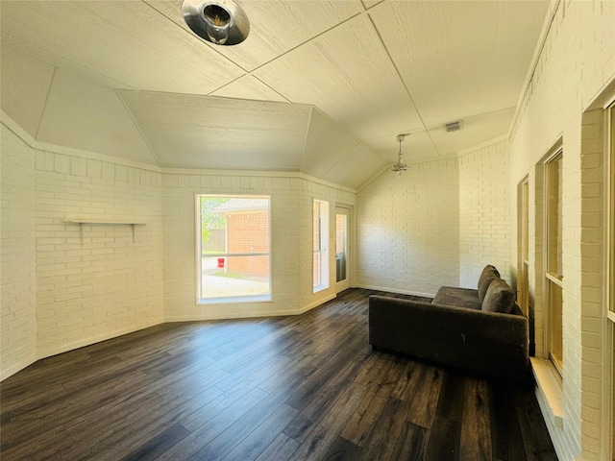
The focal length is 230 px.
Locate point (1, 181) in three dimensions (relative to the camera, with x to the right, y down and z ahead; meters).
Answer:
(-2.93, -0.47, 2.24)

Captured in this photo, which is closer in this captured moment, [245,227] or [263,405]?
[263,405]

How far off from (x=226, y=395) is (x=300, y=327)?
1.55 meters

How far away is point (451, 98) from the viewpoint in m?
2.61

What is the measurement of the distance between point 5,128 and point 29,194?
678 millimetres

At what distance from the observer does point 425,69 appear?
2.13 metres

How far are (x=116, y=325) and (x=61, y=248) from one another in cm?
122

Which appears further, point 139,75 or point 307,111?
point 307,111

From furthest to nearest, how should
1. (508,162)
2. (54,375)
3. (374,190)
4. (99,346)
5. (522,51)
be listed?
(374,190), (508,162), (99,346), (54,375), (522,51)

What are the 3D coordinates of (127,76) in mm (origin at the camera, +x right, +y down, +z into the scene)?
(-1694, -1450, 2193)

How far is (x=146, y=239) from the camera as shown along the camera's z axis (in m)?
3.53

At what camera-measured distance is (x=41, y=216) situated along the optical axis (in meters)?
2.65

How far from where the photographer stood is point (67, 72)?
2.15 meters

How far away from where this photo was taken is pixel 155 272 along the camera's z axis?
3.62 m

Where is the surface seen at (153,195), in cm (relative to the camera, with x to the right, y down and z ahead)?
(-238, -54, 360)

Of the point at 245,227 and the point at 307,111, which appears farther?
the point at 245,227

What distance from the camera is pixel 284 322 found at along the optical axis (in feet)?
12.1

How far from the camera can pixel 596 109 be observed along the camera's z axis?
1165 millimetres

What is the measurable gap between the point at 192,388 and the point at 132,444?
1.89 ft

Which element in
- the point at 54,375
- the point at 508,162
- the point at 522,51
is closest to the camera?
the point at 522,51

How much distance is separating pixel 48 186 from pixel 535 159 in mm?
5066

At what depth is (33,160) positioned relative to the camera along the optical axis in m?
2.56

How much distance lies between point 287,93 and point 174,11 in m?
1.20
